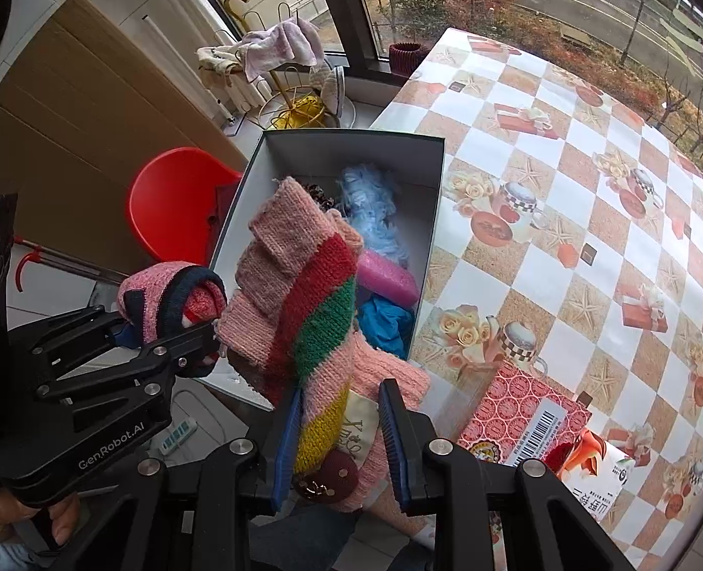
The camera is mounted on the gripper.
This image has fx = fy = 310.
How far does the camera sit from point <434, 360>? Give it in centimeters. Reply in plain English.
=> Maybe 31.7 centimeters.
How far off is point <387, 364> from point <237, 320>? Give it in centimeters. Reply in plain English.
=> approx 7.1 centimeters
distance from camera to point <387, 364>? Give it in centimeters. Reply in plain English.
=> Roughly 14.0 centimeters.
For this photo, is point <96, 214> or point <237, 320> closer to the camera? Reply in plain English.
=> That would be point <237, 320>.
